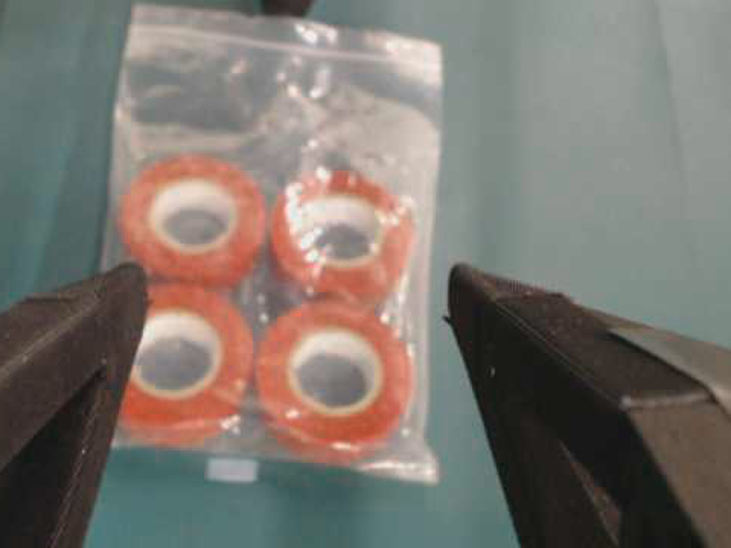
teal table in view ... YES
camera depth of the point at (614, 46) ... 486 millimeters
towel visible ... NO
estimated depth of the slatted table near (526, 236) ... No slatted table visible
